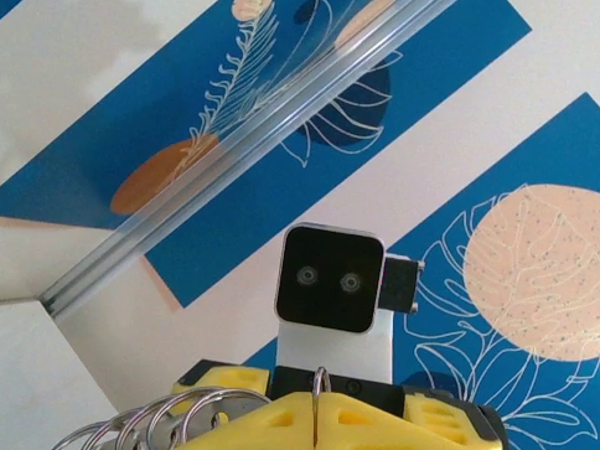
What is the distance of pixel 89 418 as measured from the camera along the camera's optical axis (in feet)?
1.864

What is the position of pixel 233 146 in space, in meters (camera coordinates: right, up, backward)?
(-0.091, 0.107, -0.675)

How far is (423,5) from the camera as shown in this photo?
2.194 feet

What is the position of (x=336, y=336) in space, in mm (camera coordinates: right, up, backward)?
(16, -48, -207)

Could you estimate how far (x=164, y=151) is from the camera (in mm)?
574

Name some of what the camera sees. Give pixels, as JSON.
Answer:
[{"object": "keyring", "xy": [317, 393]}]

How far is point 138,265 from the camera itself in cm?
70.3

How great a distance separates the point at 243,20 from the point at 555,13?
1.529ft

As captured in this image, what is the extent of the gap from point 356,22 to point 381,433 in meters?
0.630

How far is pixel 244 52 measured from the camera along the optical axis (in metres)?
0.506

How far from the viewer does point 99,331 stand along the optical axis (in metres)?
0.701

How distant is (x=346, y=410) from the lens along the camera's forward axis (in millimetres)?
82

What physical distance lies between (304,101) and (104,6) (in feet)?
1.205

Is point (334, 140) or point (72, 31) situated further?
point (334, 140)

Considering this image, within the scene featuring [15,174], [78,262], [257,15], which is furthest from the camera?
[78,262]

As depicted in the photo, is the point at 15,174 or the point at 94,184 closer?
the point at 15,174

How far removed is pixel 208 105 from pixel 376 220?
0.884 feet

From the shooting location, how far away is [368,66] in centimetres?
68.5
